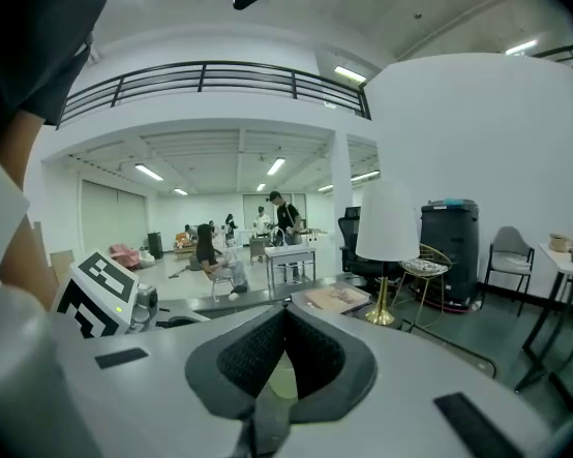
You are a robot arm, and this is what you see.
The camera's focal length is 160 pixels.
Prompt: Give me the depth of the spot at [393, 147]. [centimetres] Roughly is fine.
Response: I'd say 220 cm.

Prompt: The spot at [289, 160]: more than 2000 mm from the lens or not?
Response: Yes

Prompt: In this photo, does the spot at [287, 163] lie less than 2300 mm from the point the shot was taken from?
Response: No

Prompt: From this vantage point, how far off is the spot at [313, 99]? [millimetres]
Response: The depth is 2307 mm.

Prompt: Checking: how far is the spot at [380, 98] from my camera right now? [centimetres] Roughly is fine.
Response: Roughly 218 cm from the viewpoint.

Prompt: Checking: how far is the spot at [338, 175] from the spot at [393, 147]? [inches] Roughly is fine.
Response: That's roughly 45 in.

